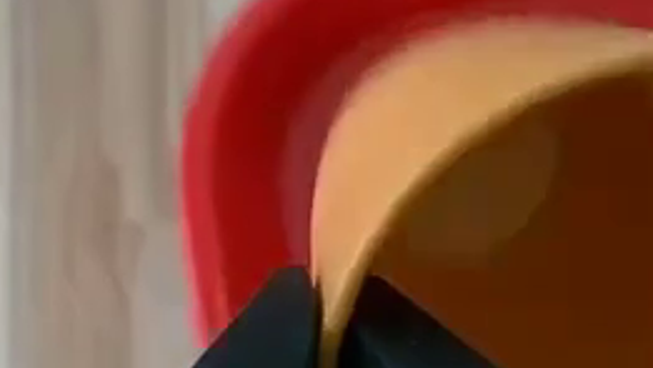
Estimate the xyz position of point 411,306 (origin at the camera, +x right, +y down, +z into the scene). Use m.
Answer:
(0.009, 0.014, 0.093)

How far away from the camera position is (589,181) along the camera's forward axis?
142 mm

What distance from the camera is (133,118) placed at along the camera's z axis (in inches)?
8.81

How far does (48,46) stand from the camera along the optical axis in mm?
236

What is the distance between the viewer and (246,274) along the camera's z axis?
18.4cm

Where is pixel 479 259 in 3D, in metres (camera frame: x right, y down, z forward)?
(0.027, 0.013, 0.148)

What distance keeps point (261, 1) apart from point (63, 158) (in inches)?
2.86

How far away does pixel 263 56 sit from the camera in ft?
0.656

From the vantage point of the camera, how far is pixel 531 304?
14.5 centimetres

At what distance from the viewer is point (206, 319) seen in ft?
0.577

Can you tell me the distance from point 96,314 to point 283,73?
7.8cm

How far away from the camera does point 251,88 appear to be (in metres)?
0.199

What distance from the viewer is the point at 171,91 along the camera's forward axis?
8.88 inches

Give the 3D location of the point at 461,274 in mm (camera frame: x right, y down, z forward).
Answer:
(24, 16, 148)

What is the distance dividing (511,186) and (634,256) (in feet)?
0.074

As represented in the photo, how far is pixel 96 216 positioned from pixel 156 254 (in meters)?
0.021
